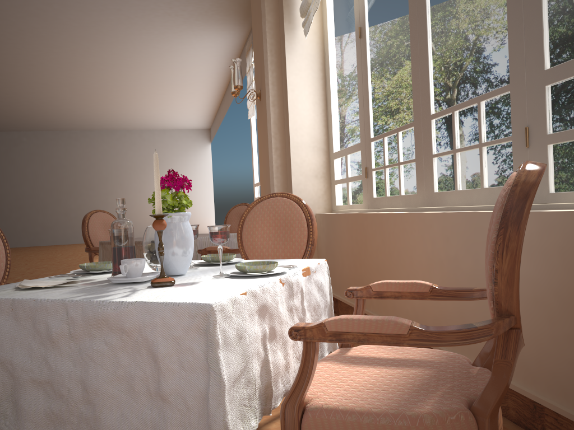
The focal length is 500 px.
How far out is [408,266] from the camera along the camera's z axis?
105 inches

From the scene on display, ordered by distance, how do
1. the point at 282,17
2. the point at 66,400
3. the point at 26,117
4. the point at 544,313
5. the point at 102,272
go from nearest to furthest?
the point at 66,400 → the point at 102,272 → the point at 544,313 → the point at 282,17 → the point at 26,117

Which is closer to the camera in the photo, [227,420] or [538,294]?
[227,420]

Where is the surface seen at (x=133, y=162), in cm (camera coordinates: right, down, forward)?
(-557, -214, 1799)

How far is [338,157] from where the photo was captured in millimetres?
4151

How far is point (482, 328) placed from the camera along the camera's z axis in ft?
3.09

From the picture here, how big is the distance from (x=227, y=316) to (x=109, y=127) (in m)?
17.7

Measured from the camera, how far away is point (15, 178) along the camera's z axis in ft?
56.3

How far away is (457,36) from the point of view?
238cm

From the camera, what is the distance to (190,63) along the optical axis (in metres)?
10.4

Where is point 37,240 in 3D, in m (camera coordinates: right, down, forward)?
(-8.68, 0.68, 17.32)

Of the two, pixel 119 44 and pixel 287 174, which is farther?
pixel 119 44

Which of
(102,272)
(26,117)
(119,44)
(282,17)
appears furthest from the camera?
(26,117)

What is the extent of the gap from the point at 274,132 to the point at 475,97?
241 cm

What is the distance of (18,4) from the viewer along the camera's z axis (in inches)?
282

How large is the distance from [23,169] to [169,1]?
12416 mm

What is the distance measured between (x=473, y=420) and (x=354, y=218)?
246 centimetres

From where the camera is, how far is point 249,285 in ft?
3.78

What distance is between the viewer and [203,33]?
28.5ft

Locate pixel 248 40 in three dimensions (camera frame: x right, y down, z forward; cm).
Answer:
(-70, -327, 897)

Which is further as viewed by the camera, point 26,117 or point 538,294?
point 26,117

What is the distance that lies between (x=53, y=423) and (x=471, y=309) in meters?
1.64

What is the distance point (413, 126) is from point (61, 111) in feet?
45.2
